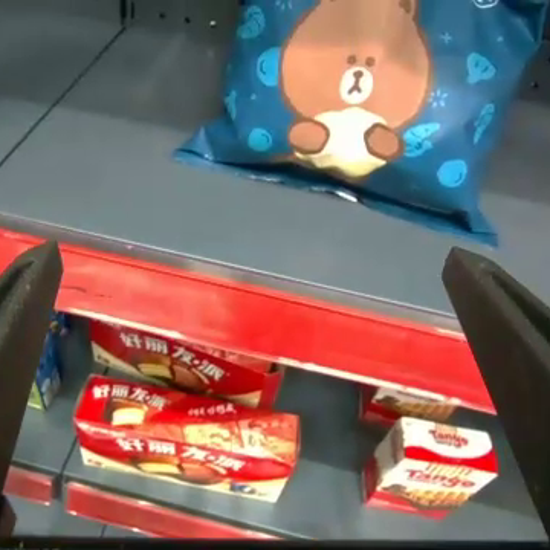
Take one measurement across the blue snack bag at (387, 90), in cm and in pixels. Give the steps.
Physical size ≈ 14.5 cm
Opposite edges: (231, 54), (502, 117)
Size in the image = √((502 - 231)² + (117 - 54)²) = 278 px
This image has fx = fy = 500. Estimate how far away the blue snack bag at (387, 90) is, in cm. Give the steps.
Distance from the camera = focal length × physical size / size in the image = 500 × 14.5 / 278 = 26.1 cm
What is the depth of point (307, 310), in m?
0.253
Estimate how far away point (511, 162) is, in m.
0.350
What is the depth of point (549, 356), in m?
0.085
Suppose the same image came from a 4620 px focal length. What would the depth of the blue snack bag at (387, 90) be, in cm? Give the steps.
Distance from the camera = focal length × physical size / size in the image = 4620 × 14.5 / 278 = 241.0 cm
